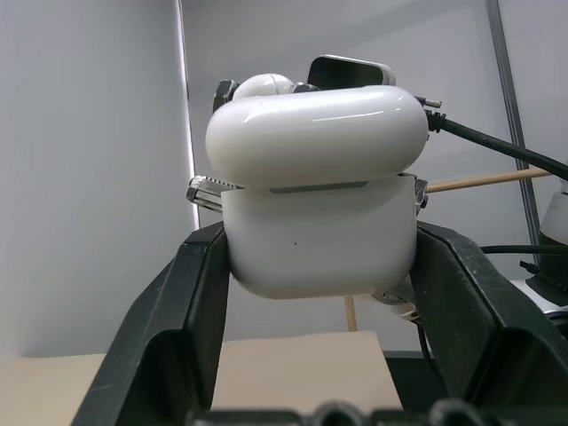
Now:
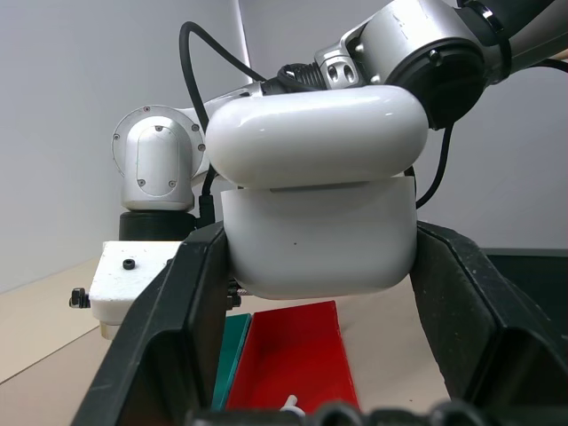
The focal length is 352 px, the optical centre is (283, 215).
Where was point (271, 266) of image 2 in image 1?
moved
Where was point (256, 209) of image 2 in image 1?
moved
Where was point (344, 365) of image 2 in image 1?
out of view
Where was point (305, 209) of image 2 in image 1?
moved
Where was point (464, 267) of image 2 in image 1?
on the gripper
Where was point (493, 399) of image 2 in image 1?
on the gripper
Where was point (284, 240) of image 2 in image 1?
moved
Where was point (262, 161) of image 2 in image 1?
moved
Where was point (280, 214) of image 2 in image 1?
moved
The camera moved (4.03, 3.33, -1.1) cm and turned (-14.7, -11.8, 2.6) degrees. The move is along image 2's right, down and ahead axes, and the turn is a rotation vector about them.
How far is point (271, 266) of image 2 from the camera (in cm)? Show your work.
Same point in image 1: it moved, so can't triangulate
Depth by eye ≈ 8.7 cm
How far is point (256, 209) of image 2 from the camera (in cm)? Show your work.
Same point in image 1: it moved, so can't triangulate
Depth by eye ≈ 8.6 cm
